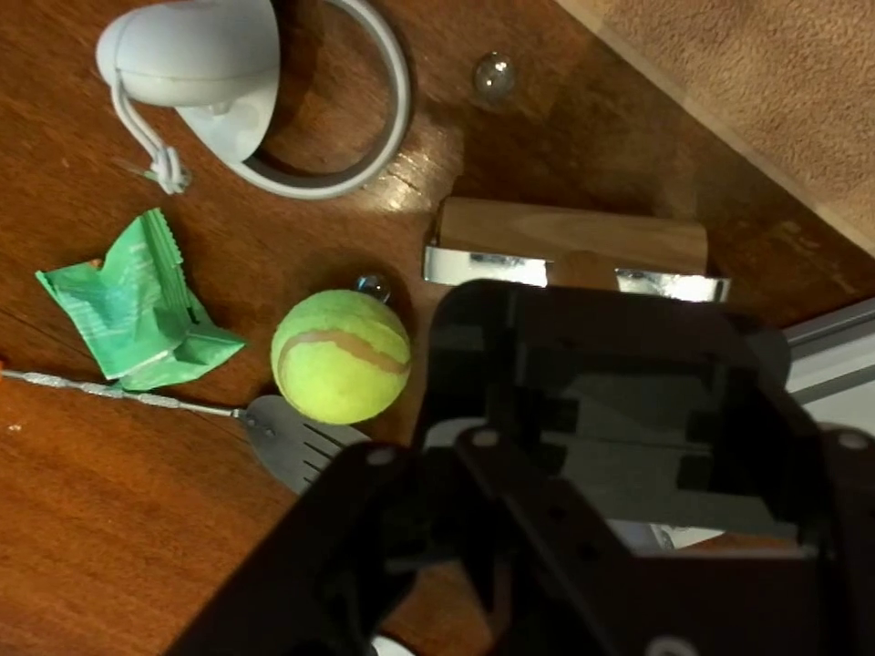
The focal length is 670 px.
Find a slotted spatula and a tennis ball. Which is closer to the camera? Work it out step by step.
Slotted spatula: pixel (281, 437), depth ≈ 35.1 cm
Tennis ball: pixel (340, 360), depth ≈ 28.9 cm
Depths: 28.9 < 35.1
Closer: tennis ball
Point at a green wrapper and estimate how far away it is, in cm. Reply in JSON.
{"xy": [137, 311], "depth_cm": 29.2}
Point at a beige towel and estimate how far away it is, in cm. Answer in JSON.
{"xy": [870, 119], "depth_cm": 32.4}
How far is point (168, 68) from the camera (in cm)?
19.3
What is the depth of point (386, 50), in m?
0.284
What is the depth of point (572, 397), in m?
0.145
